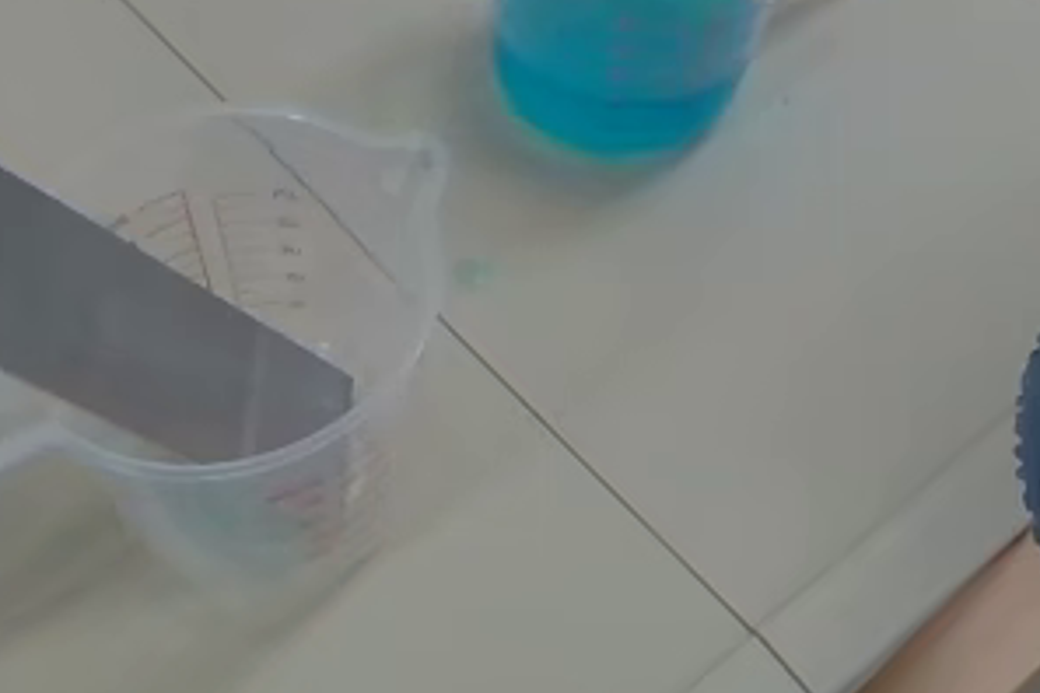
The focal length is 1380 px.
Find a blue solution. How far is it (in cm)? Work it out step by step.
Position in the image: (625, 54)
Edge pixels: (494, 34), (744, 68)
Size in the image = √((744 - 494)² + (68 - 34)²) = 252 px
Actual size ≈ 7.4 cm
Depth = focal length × actual size / size in the image = 1380 × 7.4 / 252 = 40.5 cm
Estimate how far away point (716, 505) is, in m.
0.35
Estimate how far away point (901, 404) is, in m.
0.36
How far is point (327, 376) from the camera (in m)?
0.36
